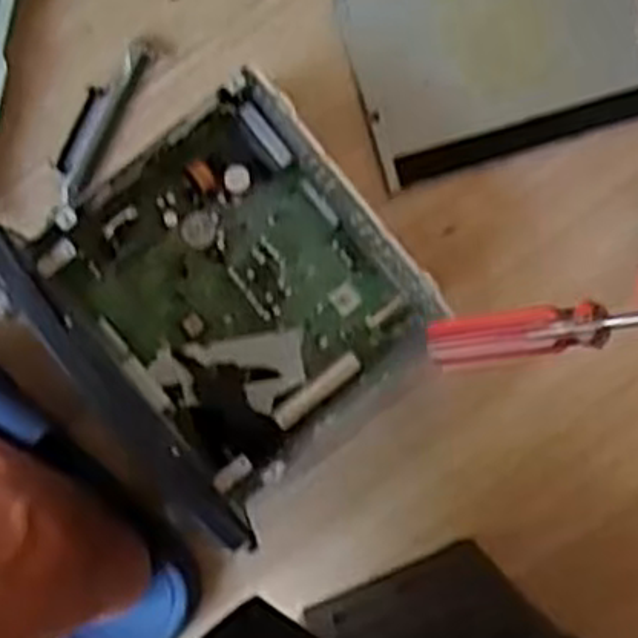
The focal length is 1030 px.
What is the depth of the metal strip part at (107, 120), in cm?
62.1
